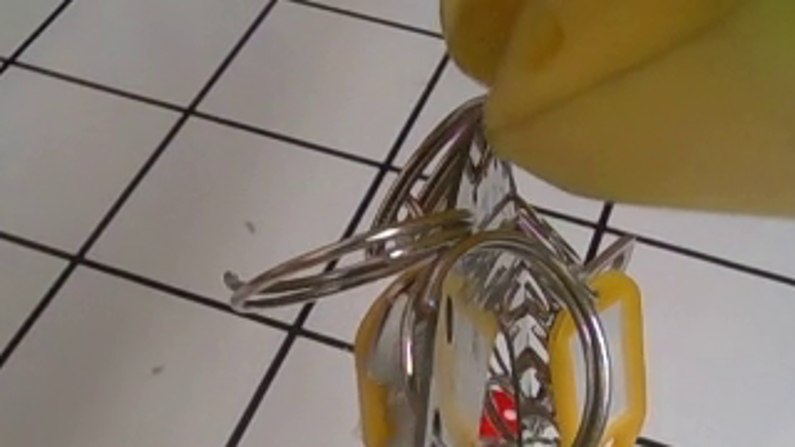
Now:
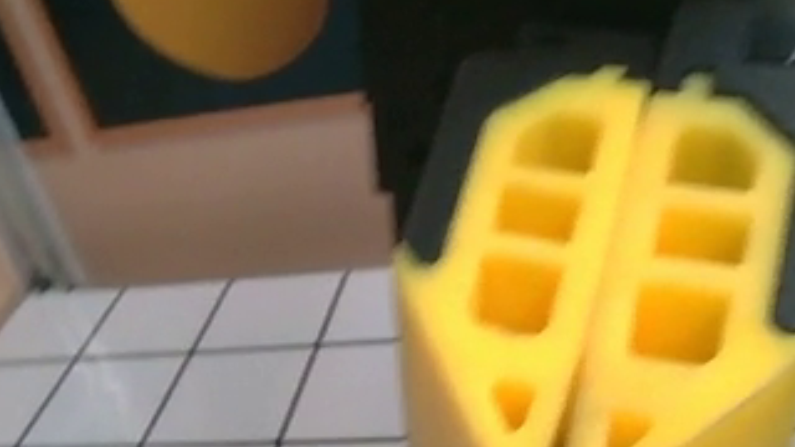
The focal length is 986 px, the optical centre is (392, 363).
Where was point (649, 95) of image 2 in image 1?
out of view
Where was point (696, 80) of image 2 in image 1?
out of view
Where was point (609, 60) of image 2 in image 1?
out of view
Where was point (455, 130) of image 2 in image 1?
moved
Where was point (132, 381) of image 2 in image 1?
out of view
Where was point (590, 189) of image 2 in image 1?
out of view
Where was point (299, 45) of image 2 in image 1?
out of view
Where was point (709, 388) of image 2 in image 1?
moved
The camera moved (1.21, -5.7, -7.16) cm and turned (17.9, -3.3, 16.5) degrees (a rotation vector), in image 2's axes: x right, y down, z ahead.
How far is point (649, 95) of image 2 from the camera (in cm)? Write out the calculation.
Same point in image 1: out of view, so can't triangulate
Depth by eye ≈ 13.0 cm
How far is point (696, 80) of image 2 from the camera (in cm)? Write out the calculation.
Same point in image 1: out of view, so can't triangulate
Depth by eye ≈ 12.9 cm
